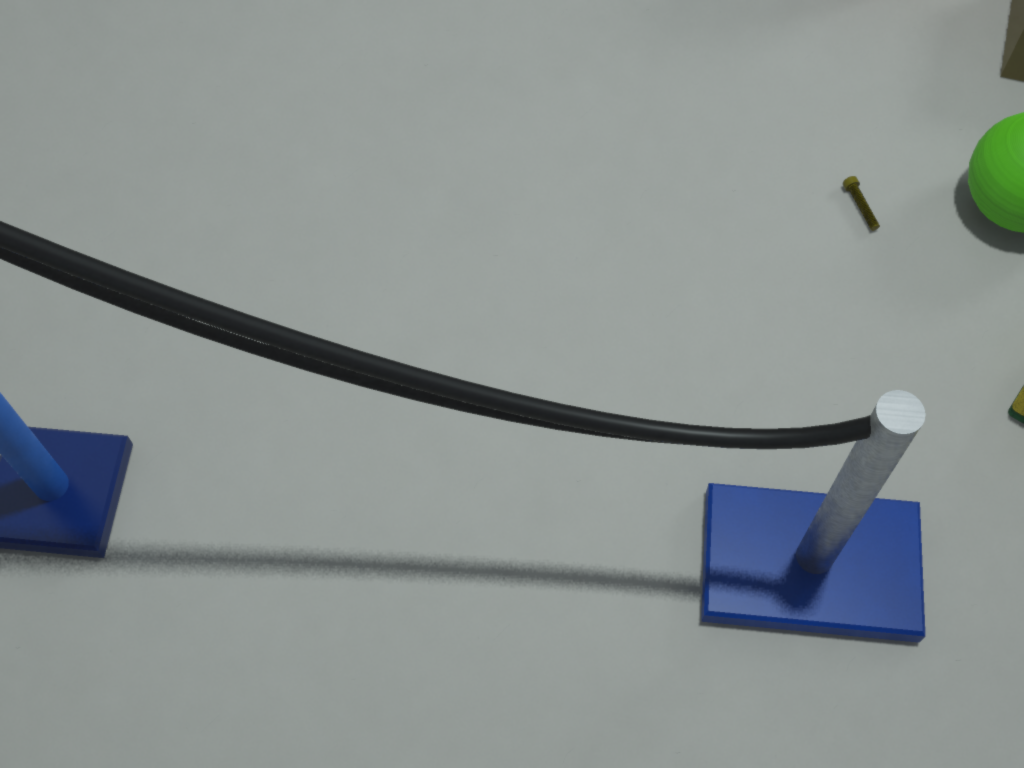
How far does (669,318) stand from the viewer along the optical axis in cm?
75.1

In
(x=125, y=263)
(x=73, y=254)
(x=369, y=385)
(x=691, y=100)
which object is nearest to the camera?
(x=73, y=254)

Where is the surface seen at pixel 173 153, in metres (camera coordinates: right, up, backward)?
(-0.208, 0.142, -0.806)

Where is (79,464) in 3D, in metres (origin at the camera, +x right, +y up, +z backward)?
(-0.230, -0.043, -0.696)

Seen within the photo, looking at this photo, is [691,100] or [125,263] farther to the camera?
[691,100]

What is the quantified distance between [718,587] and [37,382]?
1.286 ft

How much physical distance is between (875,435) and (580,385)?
234 millimetres

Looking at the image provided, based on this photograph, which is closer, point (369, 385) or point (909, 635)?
point (369, 385)

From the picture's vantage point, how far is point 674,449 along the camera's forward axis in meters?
0.71

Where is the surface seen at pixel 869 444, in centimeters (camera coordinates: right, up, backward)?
(14.6, -2.5, -53.4)

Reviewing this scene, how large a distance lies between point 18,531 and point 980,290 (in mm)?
549

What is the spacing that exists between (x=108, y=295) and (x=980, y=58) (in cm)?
59.1

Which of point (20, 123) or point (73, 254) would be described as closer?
point (73, 254)

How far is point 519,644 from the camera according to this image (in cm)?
66.6

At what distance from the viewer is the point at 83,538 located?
677mm

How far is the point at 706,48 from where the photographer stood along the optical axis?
0.84 m

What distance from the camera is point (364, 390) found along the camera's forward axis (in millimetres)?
731

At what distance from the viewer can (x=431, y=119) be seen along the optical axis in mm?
817

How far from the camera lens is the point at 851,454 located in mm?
557

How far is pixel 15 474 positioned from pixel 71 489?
0.106ft

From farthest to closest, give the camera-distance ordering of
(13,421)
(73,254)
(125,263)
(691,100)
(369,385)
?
(691,100) → (125,263) → (13,421) → (369,385) → (73,254)

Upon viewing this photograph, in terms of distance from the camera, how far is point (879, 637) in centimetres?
66.2

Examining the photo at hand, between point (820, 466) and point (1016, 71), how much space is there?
0.30 meters
